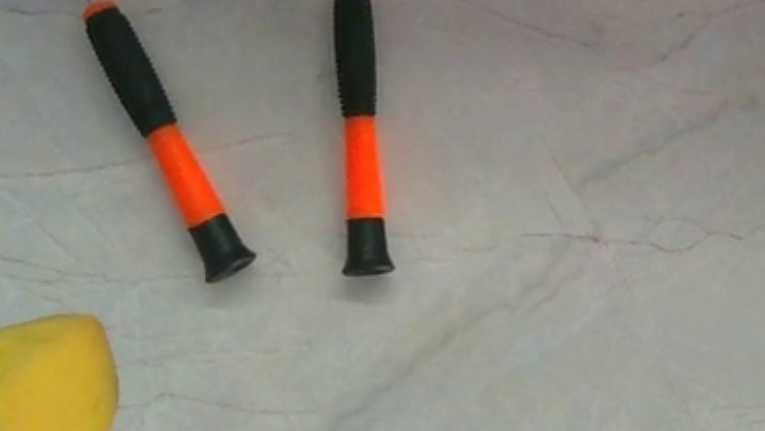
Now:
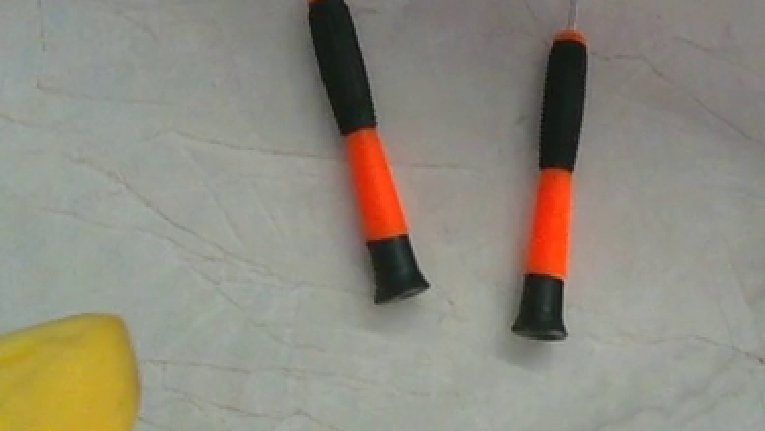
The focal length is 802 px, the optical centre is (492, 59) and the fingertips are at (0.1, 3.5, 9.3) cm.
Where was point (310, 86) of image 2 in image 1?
[106, 98]
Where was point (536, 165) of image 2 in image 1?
[340, 117]
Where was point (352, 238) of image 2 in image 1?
[178, 229]
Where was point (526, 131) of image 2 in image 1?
[327, 86]
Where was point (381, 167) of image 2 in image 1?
[187, 158]
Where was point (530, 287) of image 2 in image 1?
[352, 231]
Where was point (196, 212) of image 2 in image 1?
[25, 243]
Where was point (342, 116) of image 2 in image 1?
[140, 120]
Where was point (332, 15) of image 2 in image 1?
[109, 27]
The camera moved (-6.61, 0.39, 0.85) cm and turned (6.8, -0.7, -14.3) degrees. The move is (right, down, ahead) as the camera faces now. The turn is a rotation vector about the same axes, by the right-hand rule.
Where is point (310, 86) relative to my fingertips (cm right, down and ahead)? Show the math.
Same point in image 1: (106, 98)
Lens distortion: small
Without the rotation = (106, 98) rotated by (-6.8, 0.7, 14.3) degrees = (106, 97)
Parallax in x = 106 - 310 = -204 px
Pixels from centre = 106 - 492 = -386 px
Depth = (focal length * move right - pixels from centre * move ahead) / parallax = (802 * (-6.61) - (-386) * 0.85) / (-204) = (-5301.22 - (-328.1)) / (-204) = -4973.12 / (-204) = 24.4 cm
Right of the camera = (x - centre x) * depth / focal length = (310 - 492) * 24.4 / 802 = -5.5 cm
Down from the camera = (y - centre y) * depth / focal length = (86 - 59) * 24.4 / 802 = 0.8 cm
From the fingertips = (right, down, depth) - fingertips = (-5.5, 0.8, 24.4) - (0.1, 3.5, 9.3) = (-5.6, -2.7, 15.1) cm
Would closing now pinch that exact spot? no
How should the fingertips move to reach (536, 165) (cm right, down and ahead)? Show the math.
Same point in image 1: (340, 117)
Lens distortion: small
Without the rotation = (340, 117) rotated by (-6.8, 0.7, 14.3) degrees = (327, 174)
Parallax in x = 327 - 536 = -209 px
Pixels from centre = 327 - 492 = -165 px
Depth = (focal length * move right - pixels from centre * move ahead) / parallax = (802 * (-6.61) - (-165) * 0.85) / (-209) = (-5301.22 - (-140.25)) / (-209) = -5160.97 / (-209) = 24.7 cm
Right of the camera = (x - centre x) * depth / focal length = (536 - 492) * 24.7 / 802 = 1.4 cm
Down from the camera = (y - centre y) * depth / focal length = (165 - 59) * 24.7 / 802 = 3.3 cm
From the fingertips = (right, down, depth) - fingertips = (1.4, 3.3, 24.7) - (0.1, 3.5, 9.3) = (1.3, -0.2, 15.4) cm
Would closing now pinch that exact spot? no
